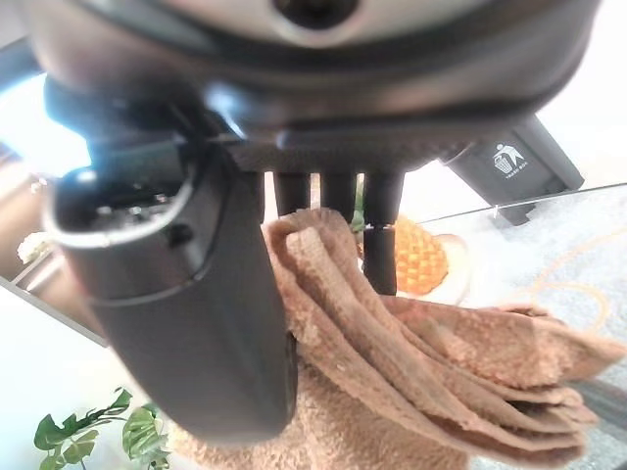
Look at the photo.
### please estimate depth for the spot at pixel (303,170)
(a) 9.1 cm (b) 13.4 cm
(a)

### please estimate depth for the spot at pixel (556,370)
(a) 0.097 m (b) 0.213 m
(a)

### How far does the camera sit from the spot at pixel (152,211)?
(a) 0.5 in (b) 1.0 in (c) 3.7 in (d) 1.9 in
(d)

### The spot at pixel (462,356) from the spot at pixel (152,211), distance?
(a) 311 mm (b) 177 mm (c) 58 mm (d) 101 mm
(d)

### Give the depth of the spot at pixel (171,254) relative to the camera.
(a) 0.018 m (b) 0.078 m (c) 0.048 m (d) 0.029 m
(c)

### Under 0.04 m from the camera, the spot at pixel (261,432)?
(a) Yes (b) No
(b)

